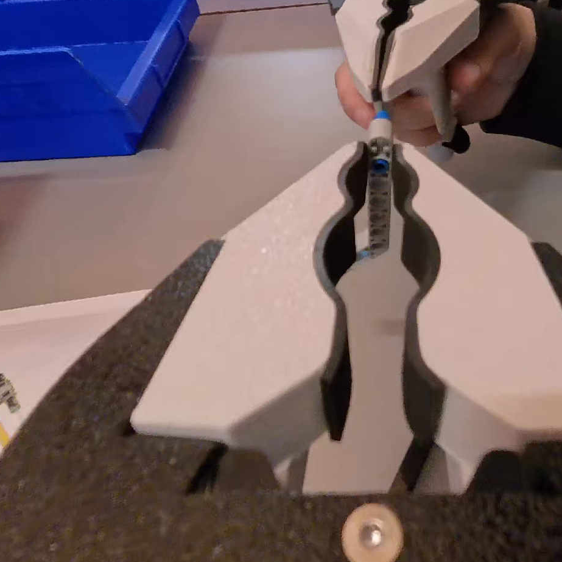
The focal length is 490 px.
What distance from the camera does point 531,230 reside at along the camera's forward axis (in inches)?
11.67

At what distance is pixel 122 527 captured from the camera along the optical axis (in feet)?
0.206

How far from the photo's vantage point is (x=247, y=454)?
0.066 m

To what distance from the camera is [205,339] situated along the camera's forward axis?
3.24 inches

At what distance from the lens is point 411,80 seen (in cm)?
15.4

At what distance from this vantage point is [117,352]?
8.3cm

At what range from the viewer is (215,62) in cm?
48.7

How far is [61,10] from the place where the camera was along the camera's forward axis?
0.515 m

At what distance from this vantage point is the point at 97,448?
7.2cm
